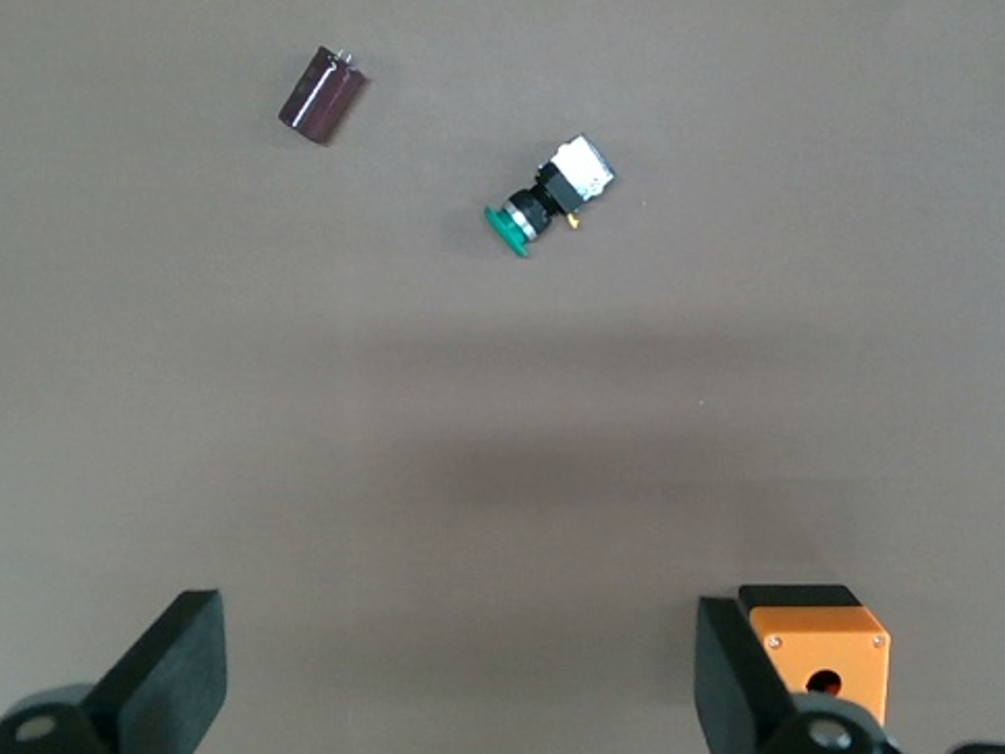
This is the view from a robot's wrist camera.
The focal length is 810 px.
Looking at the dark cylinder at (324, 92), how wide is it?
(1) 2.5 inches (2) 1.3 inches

2

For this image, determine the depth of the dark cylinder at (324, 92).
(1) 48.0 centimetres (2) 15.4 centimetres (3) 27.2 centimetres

1

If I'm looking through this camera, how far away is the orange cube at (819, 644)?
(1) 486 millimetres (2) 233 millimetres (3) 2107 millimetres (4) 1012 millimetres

1

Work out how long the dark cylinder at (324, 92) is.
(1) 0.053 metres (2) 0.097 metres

1

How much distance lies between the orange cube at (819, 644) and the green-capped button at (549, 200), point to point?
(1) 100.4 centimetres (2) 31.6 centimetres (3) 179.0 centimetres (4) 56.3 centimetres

2

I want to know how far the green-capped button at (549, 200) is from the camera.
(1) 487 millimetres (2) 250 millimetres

1

